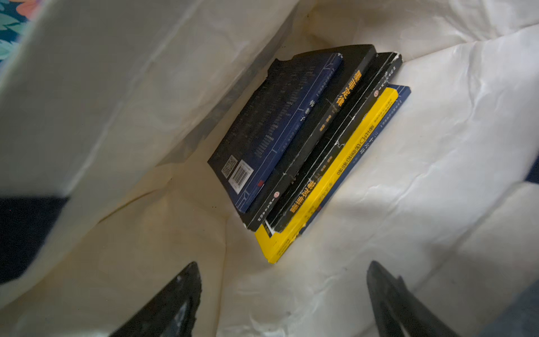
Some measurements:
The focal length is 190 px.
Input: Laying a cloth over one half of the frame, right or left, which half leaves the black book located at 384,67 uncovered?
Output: left
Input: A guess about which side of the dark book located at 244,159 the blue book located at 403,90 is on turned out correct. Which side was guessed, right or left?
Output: right
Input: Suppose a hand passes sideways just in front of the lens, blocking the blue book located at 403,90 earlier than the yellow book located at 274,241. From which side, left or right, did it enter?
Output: right
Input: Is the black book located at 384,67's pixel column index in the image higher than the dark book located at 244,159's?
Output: yes
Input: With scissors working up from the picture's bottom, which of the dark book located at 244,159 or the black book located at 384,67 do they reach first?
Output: the dark book
